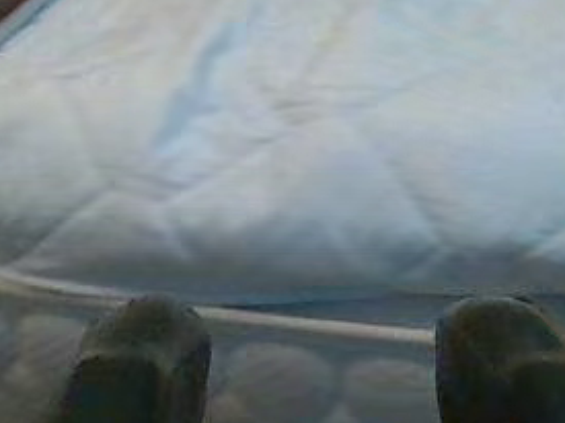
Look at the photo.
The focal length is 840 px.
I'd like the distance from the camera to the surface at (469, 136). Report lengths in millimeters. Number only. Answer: 453
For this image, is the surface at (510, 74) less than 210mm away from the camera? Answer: No.
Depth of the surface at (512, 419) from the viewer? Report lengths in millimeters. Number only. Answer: 74
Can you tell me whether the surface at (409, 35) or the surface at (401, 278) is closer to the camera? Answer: surface at (401, 278)
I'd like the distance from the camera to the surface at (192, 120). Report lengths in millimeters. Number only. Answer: 494
